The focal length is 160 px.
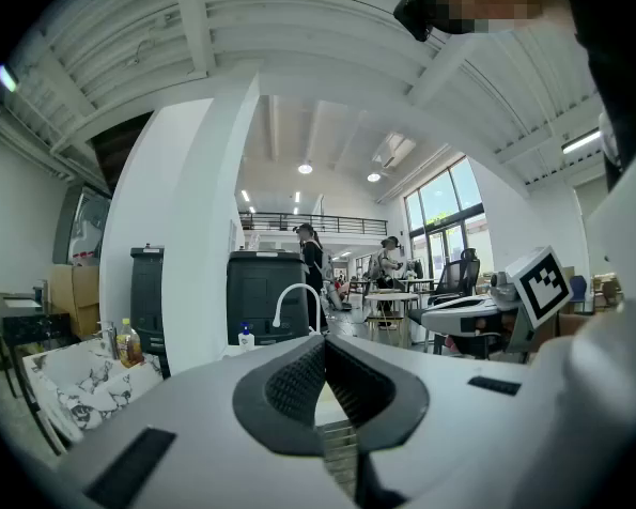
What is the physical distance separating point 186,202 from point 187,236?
0.160 m

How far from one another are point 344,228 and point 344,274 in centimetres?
199.0

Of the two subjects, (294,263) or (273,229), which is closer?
(294,263)

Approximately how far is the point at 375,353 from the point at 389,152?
5935 millimetres

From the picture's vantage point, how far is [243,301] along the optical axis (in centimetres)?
93.8

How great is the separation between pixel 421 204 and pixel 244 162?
22.934 ft

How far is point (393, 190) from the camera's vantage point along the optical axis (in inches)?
237.18

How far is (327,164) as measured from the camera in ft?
19.275

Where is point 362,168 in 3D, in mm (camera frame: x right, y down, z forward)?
(1777, -3430, 5850)

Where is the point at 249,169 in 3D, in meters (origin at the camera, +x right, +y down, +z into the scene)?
(-2.666, -3.303, 5.595)

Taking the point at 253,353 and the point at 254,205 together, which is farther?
the point at 254,205

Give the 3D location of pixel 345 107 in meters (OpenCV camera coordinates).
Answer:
(0.744, -4.019, 3.468)

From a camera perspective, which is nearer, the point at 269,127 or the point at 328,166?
the point at 269,127

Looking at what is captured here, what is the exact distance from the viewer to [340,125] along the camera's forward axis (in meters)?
4.076

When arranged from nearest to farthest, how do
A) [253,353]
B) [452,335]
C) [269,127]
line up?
[253,353] → [452,335] → [269,127]

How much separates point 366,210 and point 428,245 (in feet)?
9.789

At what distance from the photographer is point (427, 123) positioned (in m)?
3.148

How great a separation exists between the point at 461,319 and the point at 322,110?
540.5cm

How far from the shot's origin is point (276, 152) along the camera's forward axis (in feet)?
17.336

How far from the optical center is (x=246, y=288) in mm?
954

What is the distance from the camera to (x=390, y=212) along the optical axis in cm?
676.9

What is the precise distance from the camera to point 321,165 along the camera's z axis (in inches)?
236.28

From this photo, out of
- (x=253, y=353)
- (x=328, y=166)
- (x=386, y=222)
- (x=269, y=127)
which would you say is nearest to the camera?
(x=253, y=353)
